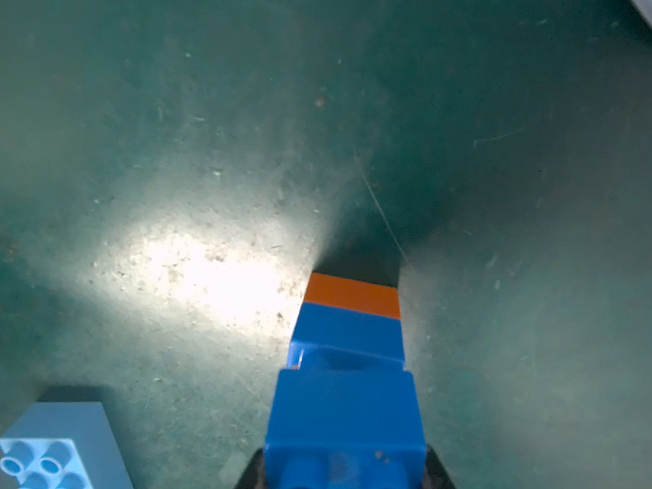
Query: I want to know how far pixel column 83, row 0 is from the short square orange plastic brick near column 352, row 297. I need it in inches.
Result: 4.7 in
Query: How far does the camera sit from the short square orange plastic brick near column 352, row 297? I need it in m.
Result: 0.131 m
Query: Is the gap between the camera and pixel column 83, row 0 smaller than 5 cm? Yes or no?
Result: no
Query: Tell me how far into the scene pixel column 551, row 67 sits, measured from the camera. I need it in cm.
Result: 11.4 cm
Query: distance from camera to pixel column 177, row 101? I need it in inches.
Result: 5.0 in
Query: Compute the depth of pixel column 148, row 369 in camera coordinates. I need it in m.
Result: 0.167 m
